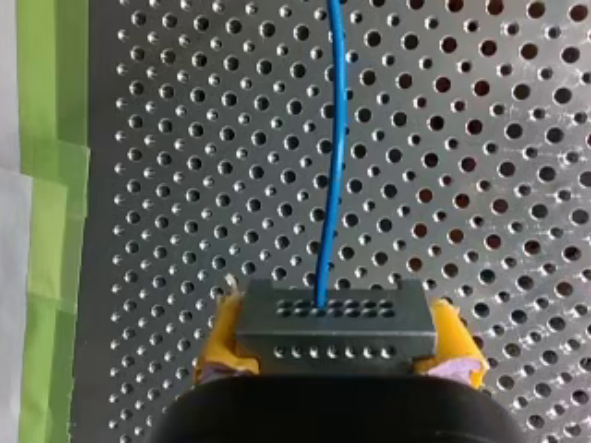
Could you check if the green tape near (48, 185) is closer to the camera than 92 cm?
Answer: Yes
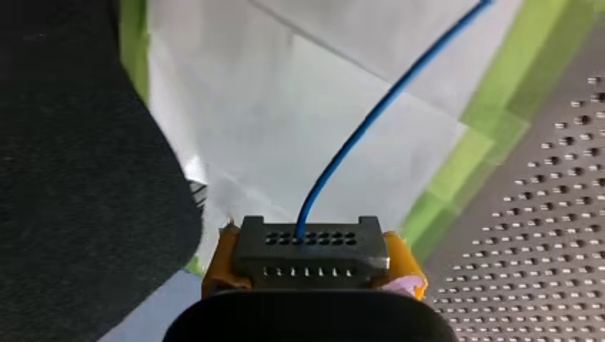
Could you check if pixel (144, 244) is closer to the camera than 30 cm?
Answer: No
